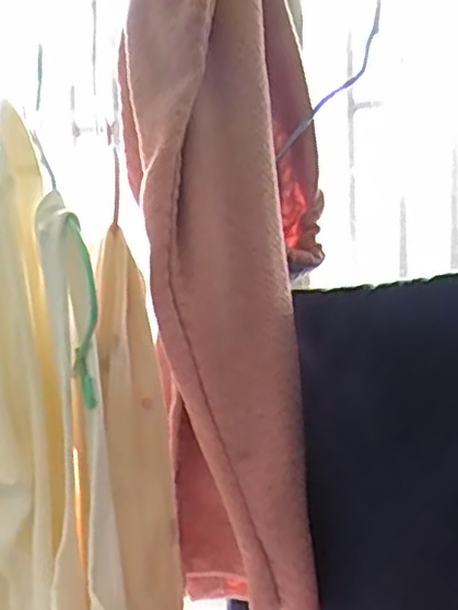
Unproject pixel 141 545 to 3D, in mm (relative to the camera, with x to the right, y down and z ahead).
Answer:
(-44, 122, 362)

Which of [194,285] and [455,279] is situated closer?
[455,279]

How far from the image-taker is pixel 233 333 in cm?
42.8

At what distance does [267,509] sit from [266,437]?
42 millimetres

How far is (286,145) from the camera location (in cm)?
50.8

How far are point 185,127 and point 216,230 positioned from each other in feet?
0.20

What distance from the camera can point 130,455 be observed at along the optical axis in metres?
0.37

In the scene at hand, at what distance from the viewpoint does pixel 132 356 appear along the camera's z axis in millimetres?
370

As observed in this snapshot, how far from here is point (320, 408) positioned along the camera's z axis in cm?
46.0

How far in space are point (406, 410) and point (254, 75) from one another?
0.702 feet

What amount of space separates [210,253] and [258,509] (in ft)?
0.50

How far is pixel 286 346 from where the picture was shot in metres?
0.44

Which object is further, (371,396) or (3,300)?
(371,396)

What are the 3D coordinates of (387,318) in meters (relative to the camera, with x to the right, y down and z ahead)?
(0.089, 0.008, 0.419)

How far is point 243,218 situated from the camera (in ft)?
1.45

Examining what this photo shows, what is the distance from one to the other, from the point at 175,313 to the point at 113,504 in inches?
4.78

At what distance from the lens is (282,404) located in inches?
17.07

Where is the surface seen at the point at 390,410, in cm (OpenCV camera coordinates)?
(9.2, 6.0, 41.8)

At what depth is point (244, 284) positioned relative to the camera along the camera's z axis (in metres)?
0.43

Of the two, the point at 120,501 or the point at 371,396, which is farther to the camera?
the point at 371,396

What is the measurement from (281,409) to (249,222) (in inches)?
4.44
